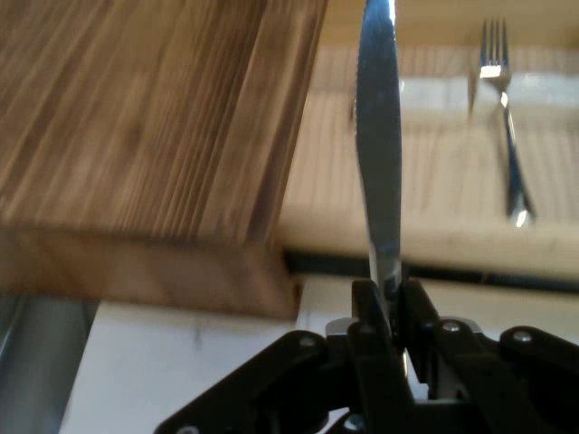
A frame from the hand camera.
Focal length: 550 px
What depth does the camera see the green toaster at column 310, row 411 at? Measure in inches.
not in view

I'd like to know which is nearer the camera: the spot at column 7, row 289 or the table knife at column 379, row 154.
table knife at column 379, row 154

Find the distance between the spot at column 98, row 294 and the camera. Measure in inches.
18.9

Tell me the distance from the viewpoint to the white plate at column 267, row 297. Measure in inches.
no white plate visible

